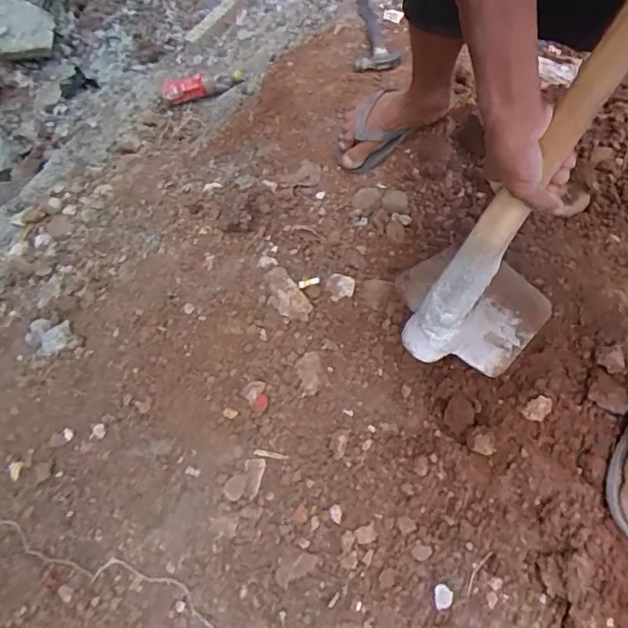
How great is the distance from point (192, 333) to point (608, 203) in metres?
0.666

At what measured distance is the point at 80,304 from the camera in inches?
41.30

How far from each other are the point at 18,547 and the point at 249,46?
1.107 meters

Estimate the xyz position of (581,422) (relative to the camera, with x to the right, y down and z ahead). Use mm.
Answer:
(341, 132, 726)

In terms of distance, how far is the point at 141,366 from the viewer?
36.86 inches

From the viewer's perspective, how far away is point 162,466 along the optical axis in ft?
2.798

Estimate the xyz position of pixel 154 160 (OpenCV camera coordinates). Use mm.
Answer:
(-331, -339, 1247)

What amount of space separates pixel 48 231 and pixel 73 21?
0.643 meters

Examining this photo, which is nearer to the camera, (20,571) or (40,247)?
(20,571)

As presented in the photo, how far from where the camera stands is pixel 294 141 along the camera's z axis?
99.9 cm

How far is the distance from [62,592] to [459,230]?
694mm

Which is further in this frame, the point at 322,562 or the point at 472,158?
the point at 472,158

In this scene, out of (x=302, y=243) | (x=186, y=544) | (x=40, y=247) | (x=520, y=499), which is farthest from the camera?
(x=40, y=247)

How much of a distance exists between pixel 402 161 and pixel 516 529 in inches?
22.54

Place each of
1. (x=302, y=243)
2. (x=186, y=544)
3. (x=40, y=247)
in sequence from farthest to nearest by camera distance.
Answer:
(x=40, y=247), (x=302, y=243), (x=186, y=544)

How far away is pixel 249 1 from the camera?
4.730 feet

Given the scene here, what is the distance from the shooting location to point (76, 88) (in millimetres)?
1434

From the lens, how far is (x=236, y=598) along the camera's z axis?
2.455 feet

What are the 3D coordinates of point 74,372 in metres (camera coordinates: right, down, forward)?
(-0.356, 0.073, 0.988)

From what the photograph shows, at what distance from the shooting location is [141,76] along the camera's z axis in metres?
1.388

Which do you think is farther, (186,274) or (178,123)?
(178,123)

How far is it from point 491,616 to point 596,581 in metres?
0.118

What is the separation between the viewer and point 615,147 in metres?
0.834
